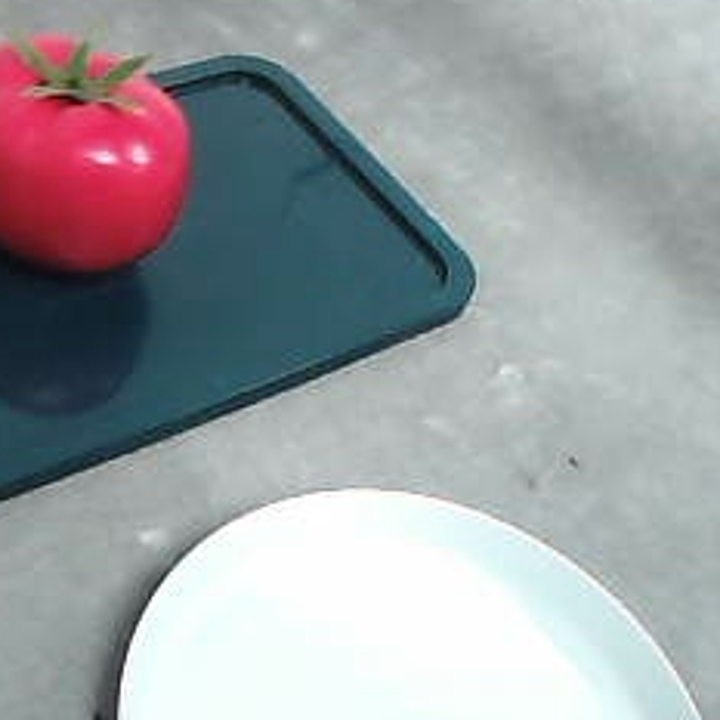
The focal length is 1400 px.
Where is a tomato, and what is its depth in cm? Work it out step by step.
Position in the image: (75, 143)
Edge pixels: (71, 41), (71, 270)
Size in the image = 270 − 41 = 229 px
Real size ≈ 8.1 cm
Distance from the camera = focal length × real size / size in the image = 1400 × 8.1 / 229 = 49.5 cm
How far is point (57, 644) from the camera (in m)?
0.424
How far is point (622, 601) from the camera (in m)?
0.494
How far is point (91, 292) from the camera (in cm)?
52.1
